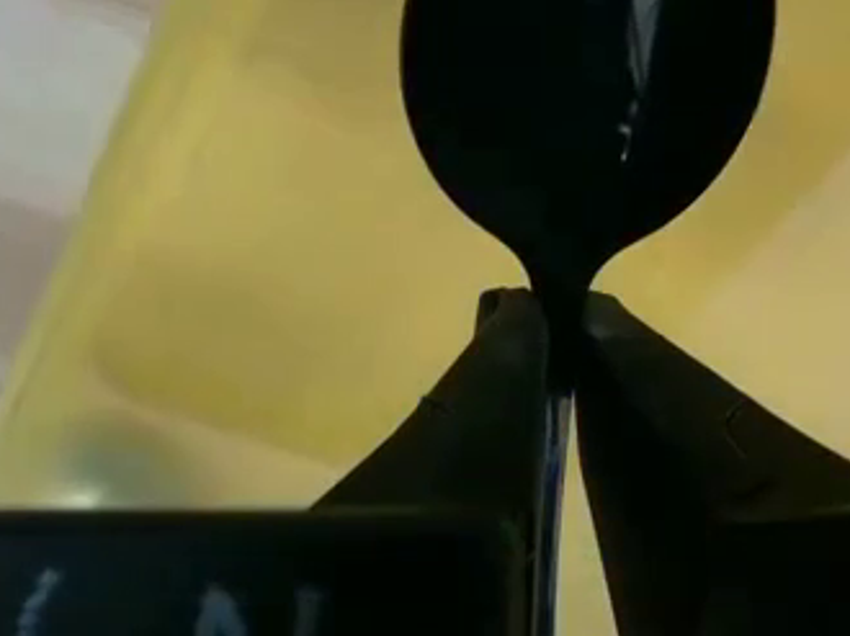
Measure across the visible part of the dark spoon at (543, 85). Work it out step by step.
Physical size ≈ 4.1 cm
Opposite edges: (405, 10), (712, 178)
Size in pixels = √((712 − 405)² + (178 − 10)²) = 350 px
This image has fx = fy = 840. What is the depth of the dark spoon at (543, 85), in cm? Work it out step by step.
Distance from the camera = focal length × physical size ÷ size in pixels = 840 × 4.1 ÷ 350 = 9.8 cm
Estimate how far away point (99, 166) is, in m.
0.156
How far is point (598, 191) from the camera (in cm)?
9.7
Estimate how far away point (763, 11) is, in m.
0.097
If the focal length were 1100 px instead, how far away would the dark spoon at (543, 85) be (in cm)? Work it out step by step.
Distance from the camera = focal length × physical size ÷ size in pixels = 1100 × 4.1 ÷ 350 = 12.9 cm
